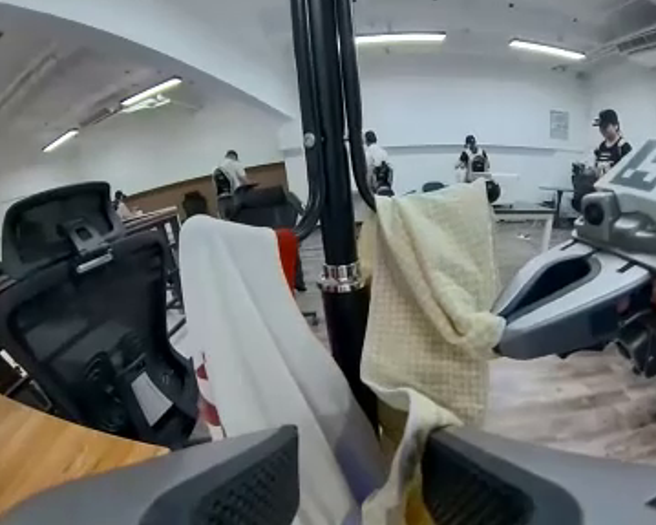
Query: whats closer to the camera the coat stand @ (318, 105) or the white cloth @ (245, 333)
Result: white cloth
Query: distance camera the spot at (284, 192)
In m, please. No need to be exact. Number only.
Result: 2.14
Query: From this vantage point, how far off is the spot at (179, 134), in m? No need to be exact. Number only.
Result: 4.99
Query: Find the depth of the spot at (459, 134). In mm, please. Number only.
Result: 4394
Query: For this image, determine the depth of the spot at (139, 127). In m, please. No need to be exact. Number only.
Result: 5.01
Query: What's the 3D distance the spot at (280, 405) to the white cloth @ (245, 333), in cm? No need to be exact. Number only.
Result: 5
